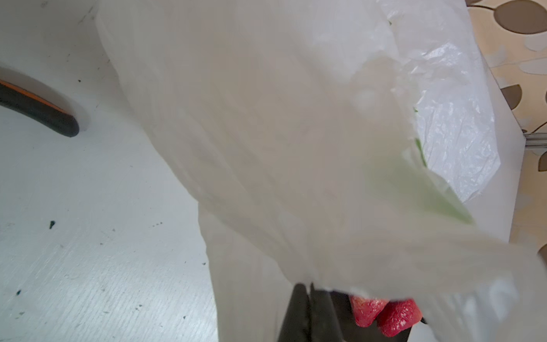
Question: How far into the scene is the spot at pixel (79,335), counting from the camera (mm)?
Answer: 223 millimetres

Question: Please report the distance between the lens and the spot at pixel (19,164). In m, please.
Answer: 0.200 metres

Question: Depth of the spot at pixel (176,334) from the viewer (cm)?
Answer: 25.4 centimetres

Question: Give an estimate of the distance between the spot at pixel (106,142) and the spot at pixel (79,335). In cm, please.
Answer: 13.4 centimetres

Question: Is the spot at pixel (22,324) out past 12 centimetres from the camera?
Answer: Yes

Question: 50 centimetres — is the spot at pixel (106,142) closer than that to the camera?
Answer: Yes

